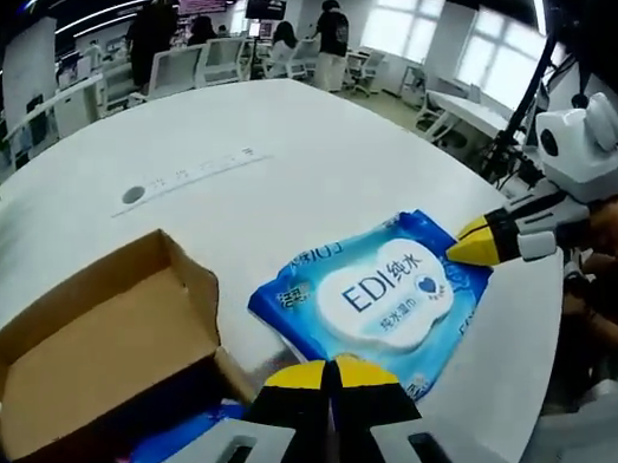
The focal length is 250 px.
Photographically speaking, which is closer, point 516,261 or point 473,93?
point 516,261

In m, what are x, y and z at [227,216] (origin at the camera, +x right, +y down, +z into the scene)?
(-0.103, -0.019, 0.303)

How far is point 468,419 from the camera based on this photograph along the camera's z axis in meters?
0.151

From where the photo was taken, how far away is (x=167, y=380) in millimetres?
94

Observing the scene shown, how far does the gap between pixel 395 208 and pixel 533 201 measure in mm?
221

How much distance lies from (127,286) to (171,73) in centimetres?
187.7

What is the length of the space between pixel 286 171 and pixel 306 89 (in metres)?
0.603

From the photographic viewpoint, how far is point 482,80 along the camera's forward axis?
3.022m

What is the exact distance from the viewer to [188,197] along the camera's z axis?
320mm

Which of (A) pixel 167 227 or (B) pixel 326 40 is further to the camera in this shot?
(B) pixel 326 40

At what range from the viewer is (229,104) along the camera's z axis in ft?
1.997

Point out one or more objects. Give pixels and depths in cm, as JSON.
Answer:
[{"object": "table", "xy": [300, 157], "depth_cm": 42.7}, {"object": "blue wipes pack", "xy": [377, 298], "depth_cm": 14.8}]

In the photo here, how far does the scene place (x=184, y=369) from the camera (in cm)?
10.0

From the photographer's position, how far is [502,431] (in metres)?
0.133

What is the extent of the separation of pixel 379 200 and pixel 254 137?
0.274 metres

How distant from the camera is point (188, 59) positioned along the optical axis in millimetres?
1368

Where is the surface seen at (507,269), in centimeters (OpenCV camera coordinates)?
(31.4, 5.6, 30.2)

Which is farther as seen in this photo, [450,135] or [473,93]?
[473,93]
